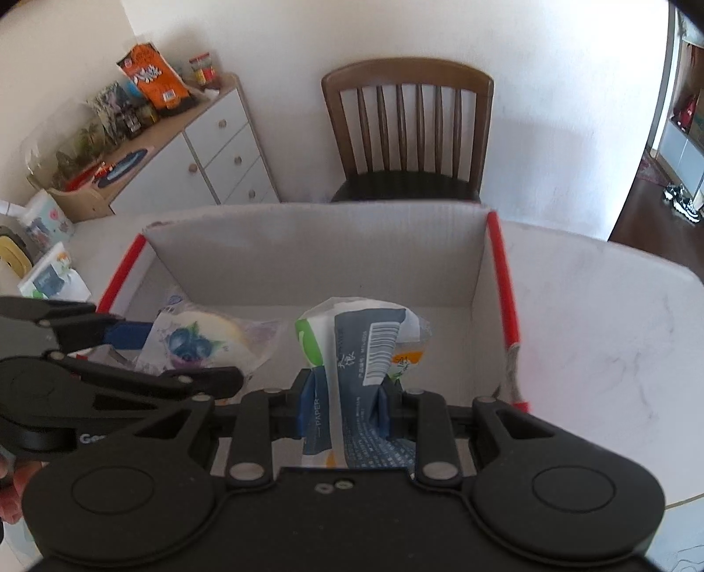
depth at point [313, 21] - 25.0 inches
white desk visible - 1
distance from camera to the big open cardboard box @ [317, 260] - 9.7 inches
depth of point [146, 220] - 17.9 inches
